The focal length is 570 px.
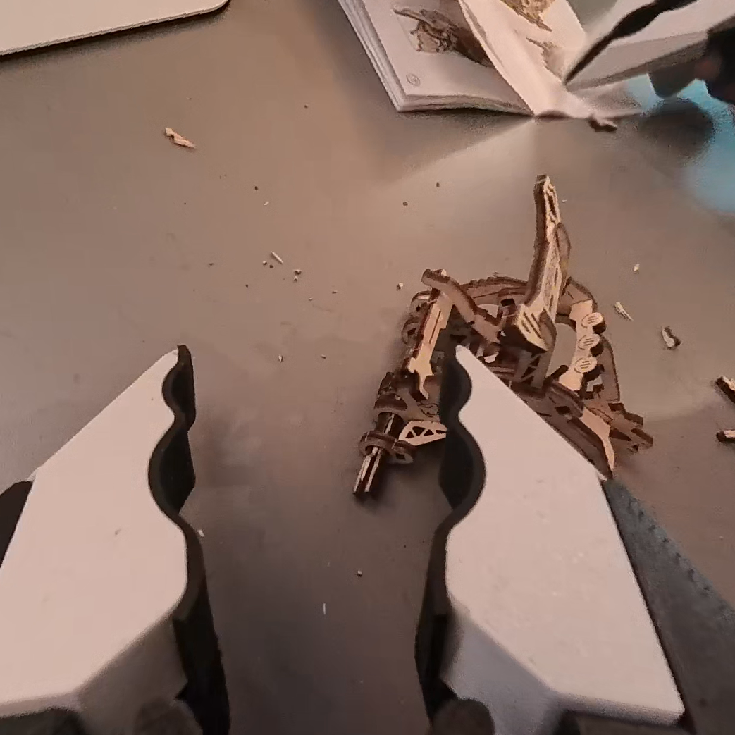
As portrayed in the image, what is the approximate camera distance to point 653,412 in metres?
0.25

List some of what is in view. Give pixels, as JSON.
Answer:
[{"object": "part-built wooden model", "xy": [507, 341]}]

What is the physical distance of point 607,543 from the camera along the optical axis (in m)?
0.08

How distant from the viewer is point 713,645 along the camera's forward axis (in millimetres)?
68

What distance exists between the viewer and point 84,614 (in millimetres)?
65

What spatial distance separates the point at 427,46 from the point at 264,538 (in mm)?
258

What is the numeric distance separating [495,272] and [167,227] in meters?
0.13

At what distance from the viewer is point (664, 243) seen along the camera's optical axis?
311 mm

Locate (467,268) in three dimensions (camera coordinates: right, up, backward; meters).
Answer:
(0.040, 0.039, -0.242)

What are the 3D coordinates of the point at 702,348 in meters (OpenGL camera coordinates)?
(0.154, 0.007, -0.281)

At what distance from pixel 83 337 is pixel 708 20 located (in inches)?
13.12

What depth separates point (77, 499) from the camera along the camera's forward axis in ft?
0.27

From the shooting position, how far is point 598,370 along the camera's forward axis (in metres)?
0.17

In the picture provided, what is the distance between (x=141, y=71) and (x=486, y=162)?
6.16 inches

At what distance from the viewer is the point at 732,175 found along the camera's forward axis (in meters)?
0.38
